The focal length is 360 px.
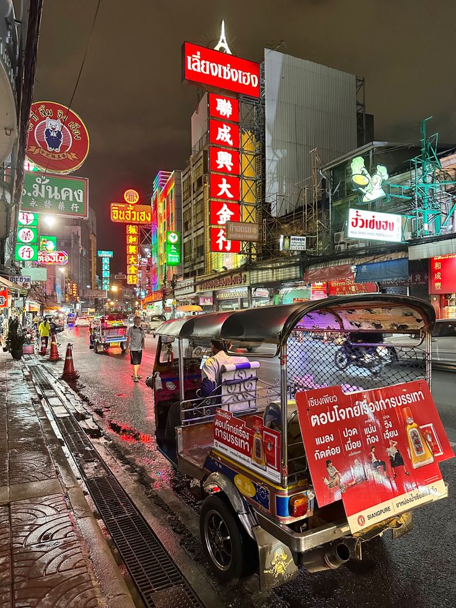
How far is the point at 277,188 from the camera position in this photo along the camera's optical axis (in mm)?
28125

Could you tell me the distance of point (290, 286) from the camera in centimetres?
2317

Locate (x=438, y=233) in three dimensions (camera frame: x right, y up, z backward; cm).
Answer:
(919, 309, -1573)

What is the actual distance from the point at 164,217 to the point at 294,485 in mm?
64958

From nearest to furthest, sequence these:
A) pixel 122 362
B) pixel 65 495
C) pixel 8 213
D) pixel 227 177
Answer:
pixel 65 495, pixel 8 213, pixel 122 362, pixel 227 177

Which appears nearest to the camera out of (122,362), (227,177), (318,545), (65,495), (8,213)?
(318,545)

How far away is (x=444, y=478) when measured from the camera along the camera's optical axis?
4887 mm

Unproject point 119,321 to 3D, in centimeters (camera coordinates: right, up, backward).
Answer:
(-692, -111, -2303)

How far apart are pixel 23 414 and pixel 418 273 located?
51.4 feet

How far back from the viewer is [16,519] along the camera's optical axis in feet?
12.6

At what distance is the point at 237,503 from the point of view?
2.92 meters

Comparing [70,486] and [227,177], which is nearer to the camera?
[70,486]

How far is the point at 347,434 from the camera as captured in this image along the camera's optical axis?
2777mm

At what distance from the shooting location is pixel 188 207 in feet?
172

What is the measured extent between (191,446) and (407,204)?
16135mm

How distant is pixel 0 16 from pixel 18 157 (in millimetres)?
4189

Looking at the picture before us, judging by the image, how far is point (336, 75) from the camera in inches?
1169

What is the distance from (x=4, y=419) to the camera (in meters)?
7.47

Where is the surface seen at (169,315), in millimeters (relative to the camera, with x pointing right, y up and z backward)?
(-8288, -1666, -50969)

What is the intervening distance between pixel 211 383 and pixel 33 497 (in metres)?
2.49

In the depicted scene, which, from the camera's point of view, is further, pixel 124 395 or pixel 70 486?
pixel 124 395

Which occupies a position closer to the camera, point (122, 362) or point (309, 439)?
point (309, 439)

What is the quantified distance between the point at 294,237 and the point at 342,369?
1550 cm
